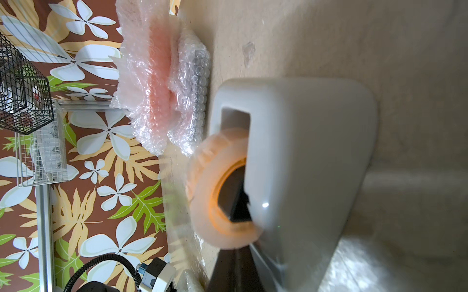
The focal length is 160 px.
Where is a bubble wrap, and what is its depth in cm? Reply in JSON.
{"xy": [189, 85], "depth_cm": 19.1}
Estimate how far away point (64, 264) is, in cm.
63.2
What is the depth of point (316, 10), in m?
0.083
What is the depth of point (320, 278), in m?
0.089
